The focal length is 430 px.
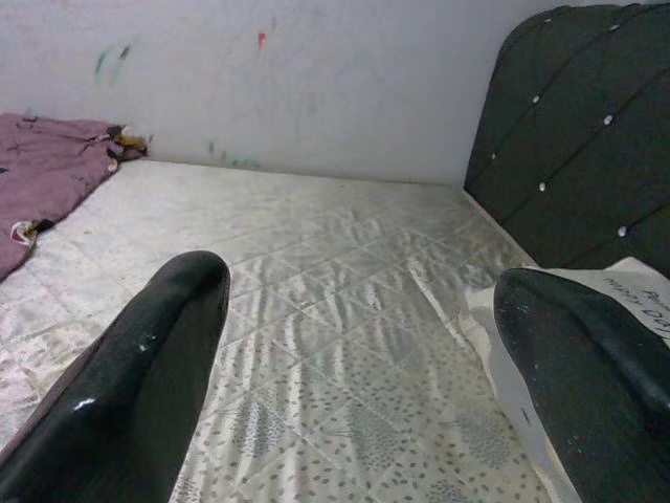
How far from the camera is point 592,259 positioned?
84.1 centimetres

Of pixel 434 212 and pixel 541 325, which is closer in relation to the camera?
pixel 541 325

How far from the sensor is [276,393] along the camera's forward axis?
573 millimetres

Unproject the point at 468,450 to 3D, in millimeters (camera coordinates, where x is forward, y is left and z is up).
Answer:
(536, -166, -254)

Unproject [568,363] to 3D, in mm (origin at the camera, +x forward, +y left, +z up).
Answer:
(75, -41, -20)

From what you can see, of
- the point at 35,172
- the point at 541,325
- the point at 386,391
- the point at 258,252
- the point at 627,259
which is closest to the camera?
the point at 541,325

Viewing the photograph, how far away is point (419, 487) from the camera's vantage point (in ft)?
1.57

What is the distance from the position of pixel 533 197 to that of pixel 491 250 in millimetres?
166

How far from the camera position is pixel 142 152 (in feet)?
4.29

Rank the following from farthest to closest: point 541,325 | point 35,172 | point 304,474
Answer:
point 35,172
point 304,474
point 541,325

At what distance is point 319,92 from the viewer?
4.209 ft

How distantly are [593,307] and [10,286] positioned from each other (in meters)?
0.86

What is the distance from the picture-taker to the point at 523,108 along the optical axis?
3.609 ft

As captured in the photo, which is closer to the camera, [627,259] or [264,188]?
[627,259]

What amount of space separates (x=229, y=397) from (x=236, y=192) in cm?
72.9

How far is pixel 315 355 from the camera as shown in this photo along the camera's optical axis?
0.65 metres

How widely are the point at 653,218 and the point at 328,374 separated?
0.61 m

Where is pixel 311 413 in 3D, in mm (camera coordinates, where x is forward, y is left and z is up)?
(551, 34, -213)

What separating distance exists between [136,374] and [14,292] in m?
0.81

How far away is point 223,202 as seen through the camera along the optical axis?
3.618 feet

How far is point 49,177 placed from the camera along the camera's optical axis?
1.04m

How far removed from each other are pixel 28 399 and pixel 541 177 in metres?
1.06

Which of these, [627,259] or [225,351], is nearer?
[225,351]
